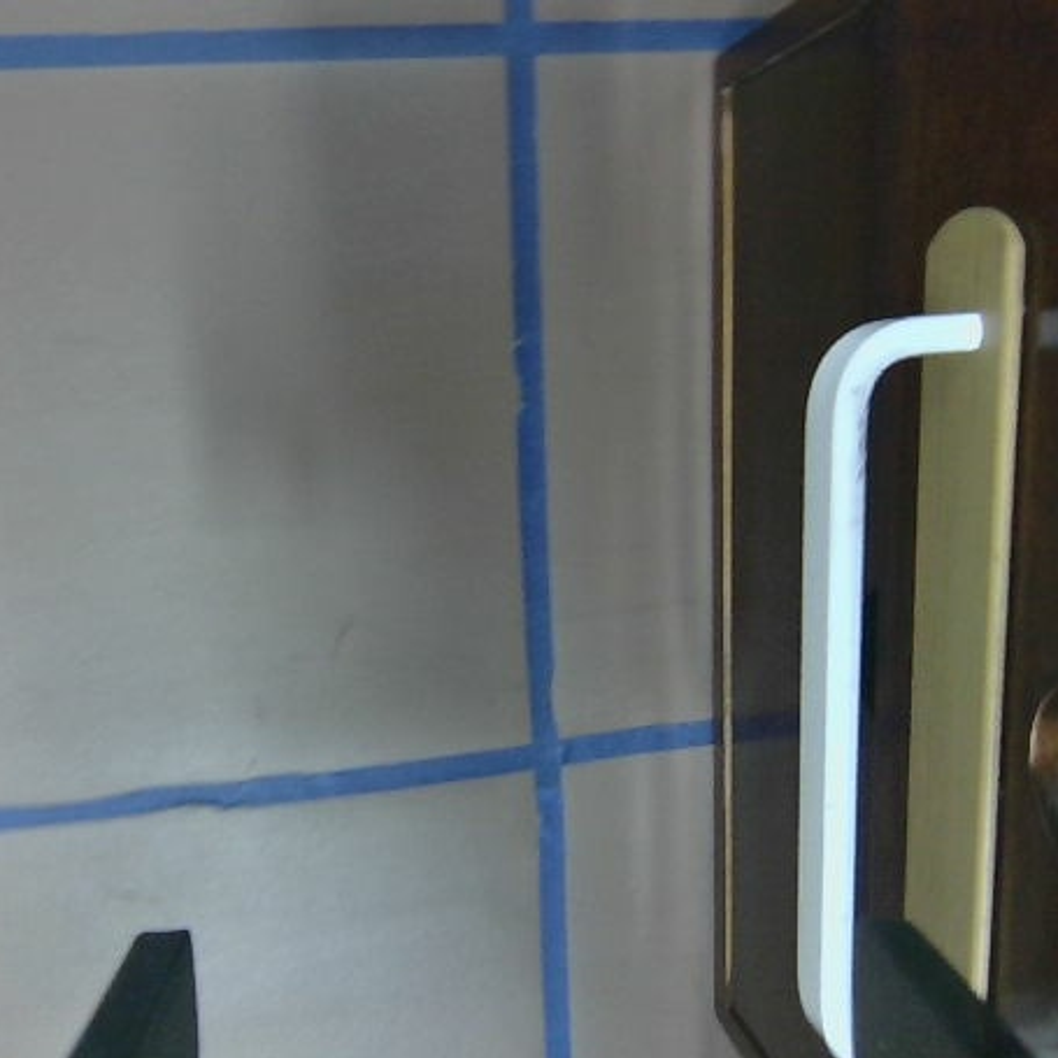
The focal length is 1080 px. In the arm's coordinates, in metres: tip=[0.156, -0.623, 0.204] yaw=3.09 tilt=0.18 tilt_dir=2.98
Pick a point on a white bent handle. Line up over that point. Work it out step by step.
White bent handle: at (870, 349)
Spot straight below the gripper: (364, 648)
Error right in the image ≈ 0.086 m
Error up in the image ≈ 0.091 m
Image right, in the arm's axes = (cos(yaw), sin(yaw)) = (cos(3.09), sin(3.09)) = (-0.999, 0.052)
Image up, in the arm's axes = (-sin(yaw), cos(yaw)) = (-0.052, -0.999)
Move = error right × image right + error up × image up = 0.086 × (-0.999, 0.052) + 0.091 × (-0.052, -0.999) = (-0.091, -0.086) m
Goal = tip + move = (0.156, -0.623) + (-0.091, -0.086) = (0.065, -0.709) m
Length of the move = √((-0.091)² + (-0.086)²) = 0.125 m
Lined up to begin with (within 0.02 m)? 0.125 ≥ 0.02, so no
